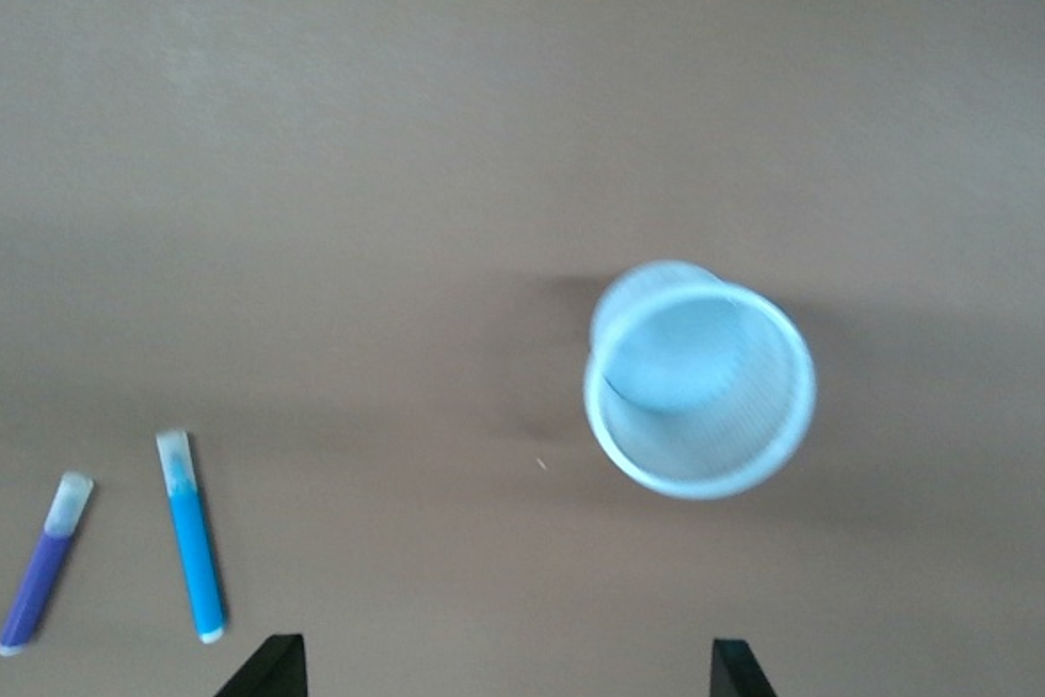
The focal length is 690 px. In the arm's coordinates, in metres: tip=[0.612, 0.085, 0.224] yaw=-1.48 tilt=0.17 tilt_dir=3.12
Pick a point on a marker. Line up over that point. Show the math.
Marker: at (185, 500)
Going straight down, the gripper lands at: (546, 398)
Gap right in the image ≈ -0.208 m
Gap up in the image ≈ -0.057 m
Image right, in the arm's axes = (cos(yaw), sin(yaw)) = (cos(-1.48), sin(-1.48)) = (0.091, -0.996)
Image up, in the arm's axes = (-sin(yaw), cos(yaw)) = (0.996, 0.091)
Move = gap right * image right + gap up * image up = -0.208 * (0.091, -0.996) + (-0.057) * (0.996, 0.091) = (-0.076, 0.202) m
Goal = tip + move = (0.612, 0.085) + (-0.076, 0.202) = (0.536, 0.287) m
Distance to move = sqrt((-0.076)^2 + 0.202^2) = 0.216 m
Lined up already (within 0.02 m)? 0.216 >= 0.02, so no
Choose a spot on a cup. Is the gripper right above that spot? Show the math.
Cup: at (697, 392)
Going straight down, the gripper lands at: (546, 398)
Gap right in the image ≈ 0.082 m
Gap up in the image ≈ 0.005 m
Image right, in the arm's axes = (cos(yaw), sin(yaw)) = (cos(-1.48), sin(-1.48)) = (0.091, -0.996)
Image up, in the arm's axes = (-sin(yaw), cos(yaw)) = (0.996, 0.091)
Move = gap right * image right + gap up * image up = 0.082 * (0.091, -0.996) + 0.005 * (0.996, 0.091) = (0.012, -0.081) m
Goal = tip + move = (0.612, 0.085) + (0.012, -0.081) = (0.624, 0.004) m
Distance to move = sqrt(0.012^2 + (-0.081)^2) = 0.082 m
Lined up (within 0.02 m)? 0.082 >= 0.02, so no
